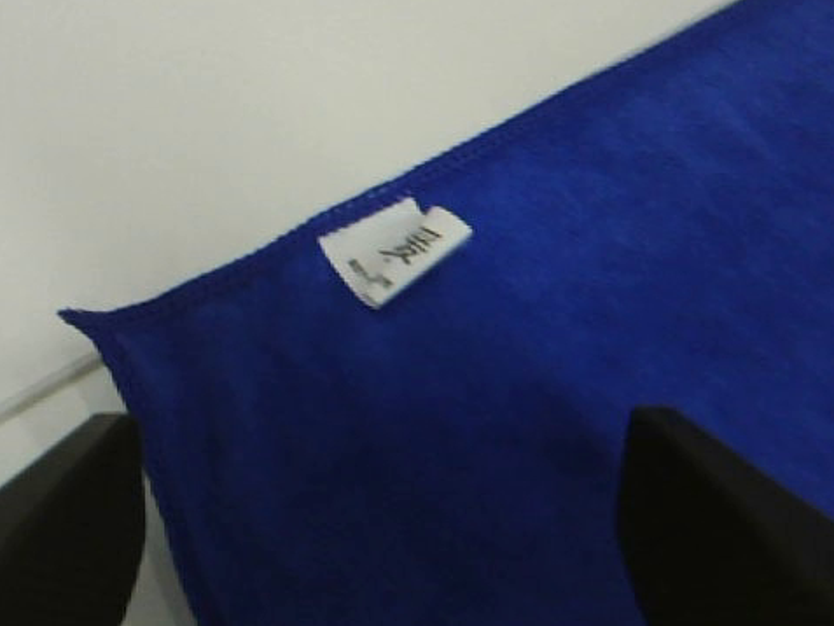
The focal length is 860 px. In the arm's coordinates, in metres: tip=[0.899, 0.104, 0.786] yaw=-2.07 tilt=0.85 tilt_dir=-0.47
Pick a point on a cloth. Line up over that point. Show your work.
Cloth: pixel (612, 320)
Spot straight below the gripper: (380, 543)
Offset right in the picture ≈ 0.053 m
Offset up in the picture ≈ 0.049 m
Picture right, in the arm's axes = (cos(yaw), sin(yaw)) = (cos(-2.07), sin(-2.07)) = (-0.479, -0.878)
Picture up, in the arm's axes = (-sin(yaw), cos(yaw)) = (0.878, -0.479)
Move = offset right × picture right + offset up × picture up = 0.053 × (-0.479, -0.878) + 0.049 × (0.878, -0.479) = (0.018, -0.070) m
Goal = tip + move = (0.899, 0.104) + (0.018, -0.070) = (0.917, 0.034) m
Length of the move = √(0.018² + (-0.070)²) = 0.072 m
Lined up already (within 0.02 m)? 0.072 ≥ 0.02, so no
